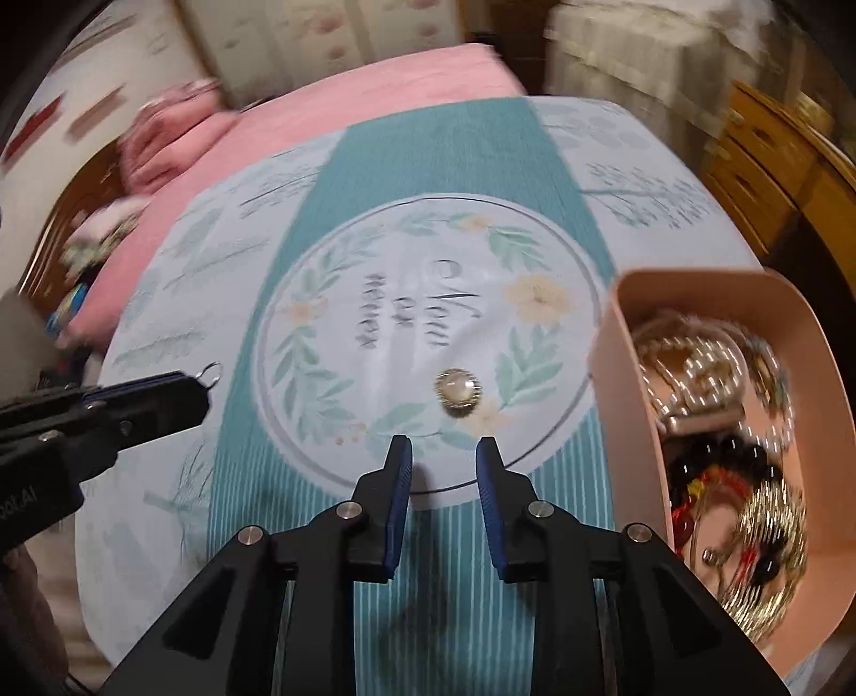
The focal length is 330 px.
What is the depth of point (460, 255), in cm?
18.4
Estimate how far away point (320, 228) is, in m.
0.226
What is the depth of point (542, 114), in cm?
26.9
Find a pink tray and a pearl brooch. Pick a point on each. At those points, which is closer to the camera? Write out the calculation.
Pink tray: pixel (625, 386), depth ≈ 10.0 cm
Pearl brooch: pixel (457, 392), depth ≈ 14.7 cm
Comparison: 10.0 < 14.7
Closer: pink tray
